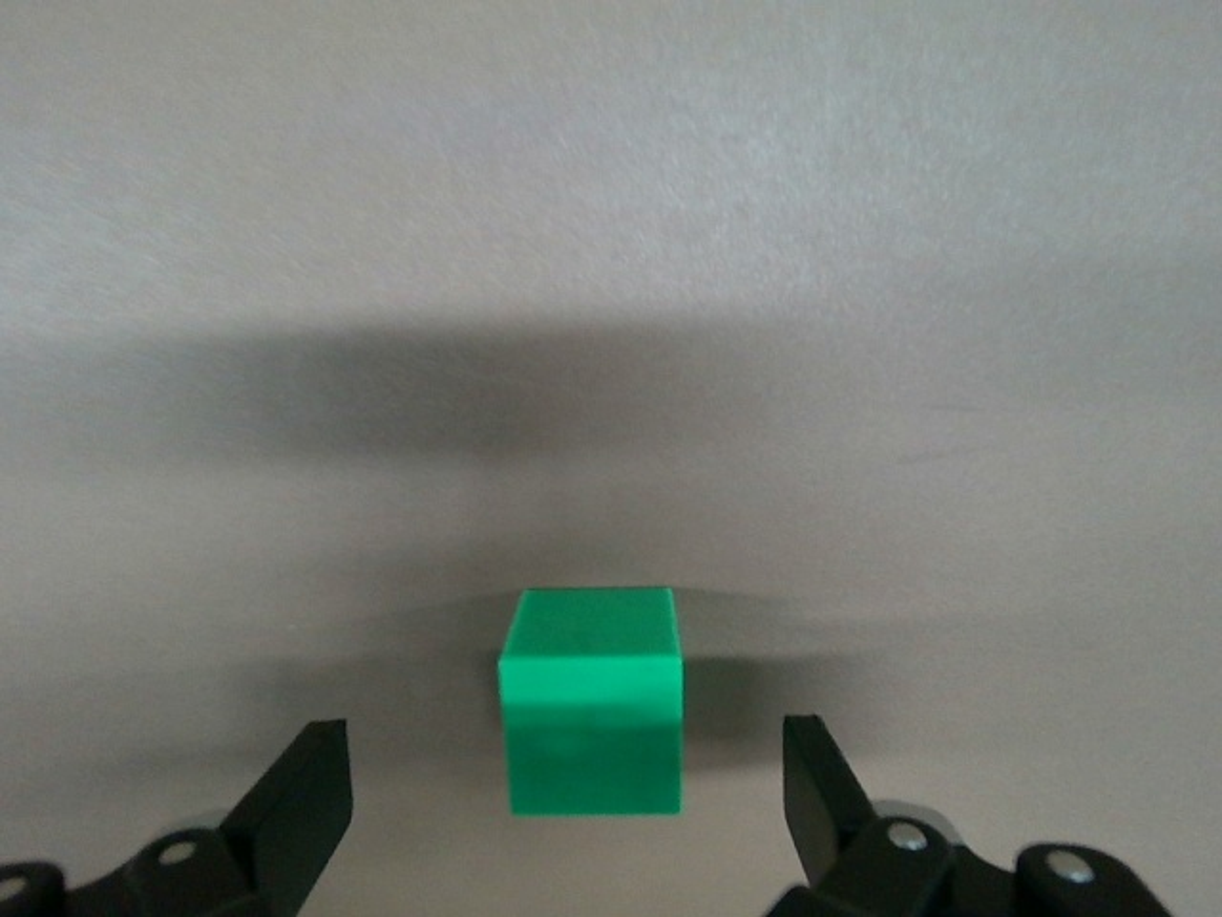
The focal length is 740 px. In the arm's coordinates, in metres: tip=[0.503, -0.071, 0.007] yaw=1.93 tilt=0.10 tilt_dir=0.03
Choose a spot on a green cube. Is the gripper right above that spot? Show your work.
Green cube: at (592, 663)
Going straight down, the gripper lands at: (567, 730)
Offset right in the picture ≈ 0.007 m
Offset up in the picture ≈ 0.028 m
Picture right, in the arm's axes = (cos(yaw), sin(yaw)) = (cos(1.93), sin(1.93)) = (-0.352, 0.936)
Picture up, in the arm's axes = (-sin(yaw), cos(yaw)) = (-0.936, -0.352)
Move = offset right × picture right + offset up × picture up = 0.007 × (-0.352, 0.936) + 0.028 × (-0.936, -0.352) = (-0.029, -0.003) m
New position = tip + move = (0.503, -0.071) + (-0.029, -0.003) = (0.474, -0.074) m
Distance to move = √((-0.029)² + (-0.003)²) = 0.029 m
Lined up (within 0.02 m)? 0.029 ≥ 0.02, so no
